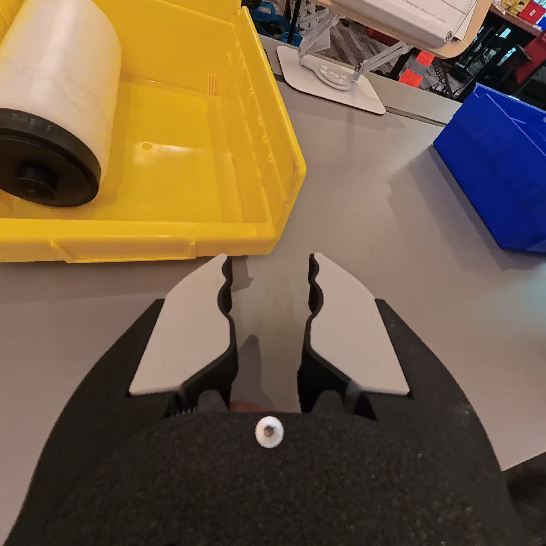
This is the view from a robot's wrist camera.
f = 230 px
- Find the depth of point column 189, row 373. In cm, please. Round it.
- 6 centimeters
- Along the viewing direction, how far away is point column 107, row 53 (cm)? Round it.
- 22 centimeters
- What distance is point column 394, row 162 from the camera at (cm)? Round it.
- 40 centimeters
- How much farther into the scene does point column 223, row 27 lie than point column 25, row 61 (cm)? Round it.
- 12 centimeters
- i need the depth for point column 104, row 252
In cm, please. Round it.
- 15 centimeters
- I'm wondering how far point column 104, row 252 is from point column 394, row 162. In cm, please. Round it.
- 44 centimeters
